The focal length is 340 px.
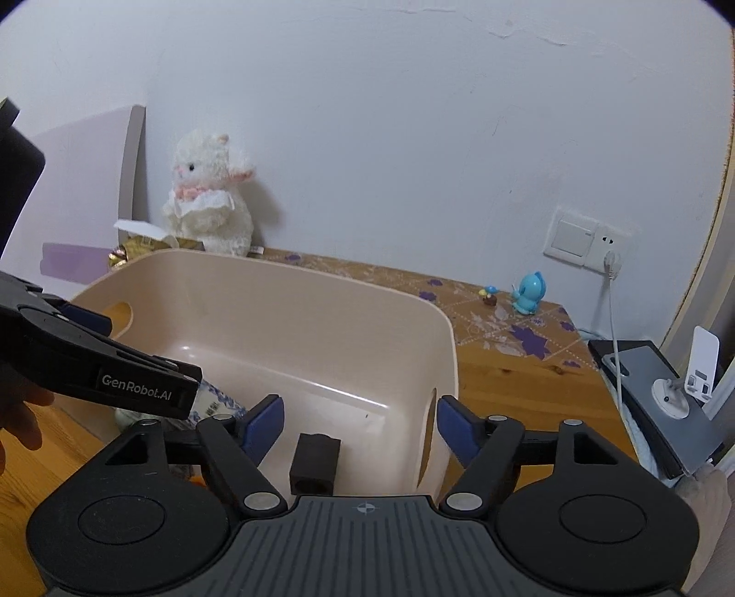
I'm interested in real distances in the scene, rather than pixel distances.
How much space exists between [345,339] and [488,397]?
6.88 inches

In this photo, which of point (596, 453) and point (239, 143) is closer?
point (596, 453)

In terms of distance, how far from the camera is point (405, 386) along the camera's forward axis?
0.296 metres

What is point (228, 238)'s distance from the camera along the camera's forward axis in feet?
1.647

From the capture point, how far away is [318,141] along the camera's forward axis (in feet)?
1.619

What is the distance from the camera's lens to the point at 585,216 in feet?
1.578

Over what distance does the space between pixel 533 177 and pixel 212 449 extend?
1.858ft

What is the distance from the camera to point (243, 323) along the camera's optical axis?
31.9 cm

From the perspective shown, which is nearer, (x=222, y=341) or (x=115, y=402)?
(x=115, y=402)

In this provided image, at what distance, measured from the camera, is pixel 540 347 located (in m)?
0.447

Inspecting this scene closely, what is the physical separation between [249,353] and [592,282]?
1.942 feet

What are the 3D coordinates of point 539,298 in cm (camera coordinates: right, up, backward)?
(27.8, 4.1, -49.9)

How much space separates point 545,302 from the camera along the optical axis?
0.571 meters

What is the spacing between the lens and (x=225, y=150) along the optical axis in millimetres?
444

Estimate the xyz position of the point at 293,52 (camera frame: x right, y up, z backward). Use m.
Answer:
(-0.116, 0.433, -0.410)

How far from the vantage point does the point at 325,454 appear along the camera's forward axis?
23.5 centimetres

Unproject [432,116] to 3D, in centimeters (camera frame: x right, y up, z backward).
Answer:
(10.0, 31.6, -44.7)

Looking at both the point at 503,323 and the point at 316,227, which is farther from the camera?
the point at 316,227

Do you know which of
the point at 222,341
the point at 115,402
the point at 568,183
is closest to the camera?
the point at 115,402

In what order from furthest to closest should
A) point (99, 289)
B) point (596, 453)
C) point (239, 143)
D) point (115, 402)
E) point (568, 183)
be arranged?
point (239, 143) → point (568, 183) → point (99, 289) → point (115, 402) → point (596, 453)

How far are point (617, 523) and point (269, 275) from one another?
0.952 ft

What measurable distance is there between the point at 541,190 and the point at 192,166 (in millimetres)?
554

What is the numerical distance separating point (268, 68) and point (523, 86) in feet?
1.328
